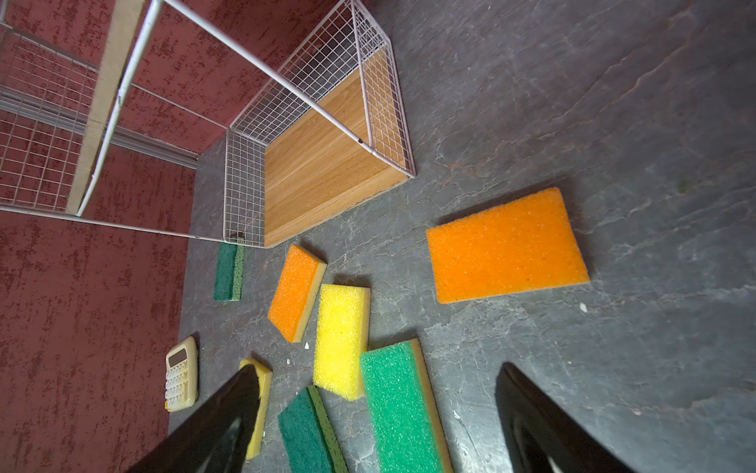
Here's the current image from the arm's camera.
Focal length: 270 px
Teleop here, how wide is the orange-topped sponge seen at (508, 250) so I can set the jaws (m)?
0.068
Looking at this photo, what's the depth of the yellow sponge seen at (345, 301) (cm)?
31.9
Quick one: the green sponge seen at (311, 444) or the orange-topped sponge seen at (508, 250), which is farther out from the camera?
green sponge
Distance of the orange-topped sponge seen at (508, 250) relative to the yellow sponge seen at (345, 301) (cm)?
18.7
